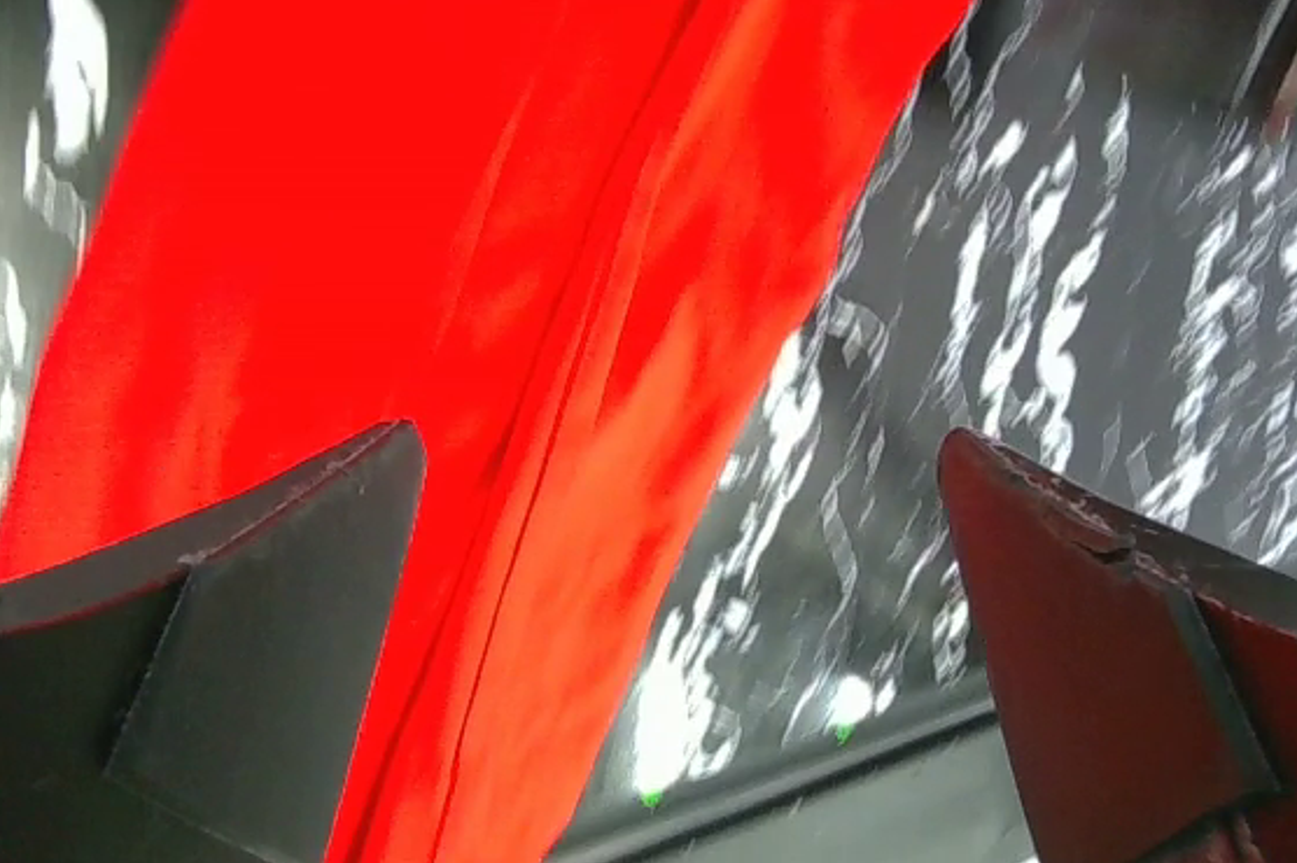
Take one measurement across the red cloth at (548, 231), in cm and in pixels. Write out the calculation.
Physical span ~ 22.8 cm
Edge pixels: (171, 36), (774, 348)
Span in pixels = sqrt((774 - 171)**2 + (348 - 36)**2) = 679 px
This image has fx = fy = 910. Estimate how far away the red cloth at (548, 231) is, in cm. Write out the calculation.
Depth = focal length * physical span / span in pixels = 910 * 22.8 / 679 = 30.6 cm
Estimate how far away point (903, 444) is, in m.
0.428
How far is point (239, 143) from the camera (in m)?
0.253
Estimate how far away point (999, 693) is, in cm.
12.5
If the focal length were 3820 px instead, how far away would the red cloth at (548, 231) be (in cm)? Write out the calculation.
Depth = focal length * physical span / span in pixels = 3820 * 22.8 / 679 = 128.3 cm
